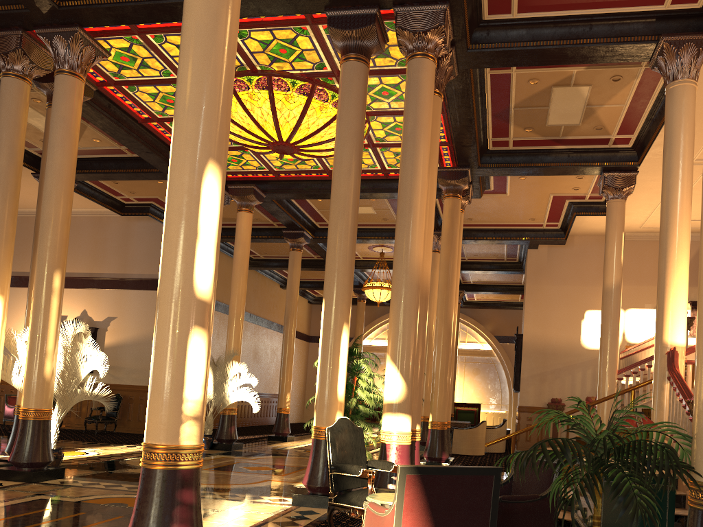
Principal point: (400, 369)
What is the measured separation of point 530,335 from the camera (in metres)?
17.2

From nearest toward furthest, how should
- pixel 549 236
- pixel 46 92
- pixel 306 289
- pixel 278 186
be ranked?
pixel 46 92 < pixel 278 186 < pixel 549 236 < pixel 306 289

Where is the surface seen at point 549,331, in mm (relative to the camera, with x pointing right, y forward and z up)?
(4317, 17118, 1091)

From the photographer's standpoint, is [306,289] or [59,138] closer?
[59,138]

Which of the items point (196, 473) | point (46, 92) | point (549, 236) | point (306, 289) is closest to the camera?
point (196, 473)

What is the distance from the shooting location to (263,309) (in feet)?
79.0

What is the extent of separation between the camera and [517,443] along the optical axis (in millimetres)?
17045

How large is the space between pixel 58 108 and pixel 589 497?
8.14 metres

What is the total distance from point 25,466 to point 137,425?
30.5 ft

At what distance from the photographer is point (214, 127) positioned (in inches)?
147

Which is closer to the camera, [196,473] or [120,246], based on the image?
[196,473]

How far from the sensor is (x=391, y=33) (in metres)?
8.02

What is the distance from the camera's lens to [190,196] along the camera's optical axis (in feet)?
12.0

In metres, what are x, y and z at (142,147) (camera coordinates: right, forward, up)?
(-5.02, 11.56, 4.30)

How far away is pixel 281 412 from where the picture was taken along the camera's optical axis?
16505 mm

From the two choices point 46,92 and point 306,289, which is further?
point 306,289

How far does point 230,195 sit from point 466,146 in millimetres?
5648

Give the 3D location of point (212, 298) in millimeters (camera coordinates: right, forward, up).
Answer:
(-1184, 3779, 454)

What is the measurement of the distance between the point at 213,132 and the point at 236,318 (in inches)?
388

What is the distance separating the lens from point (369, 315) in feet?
97.1

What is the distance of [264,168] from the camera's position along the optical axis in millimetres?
13021

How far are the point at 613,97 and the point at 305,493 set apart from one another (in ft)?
24.9

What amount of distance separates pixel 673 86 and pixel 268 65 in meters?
5.69
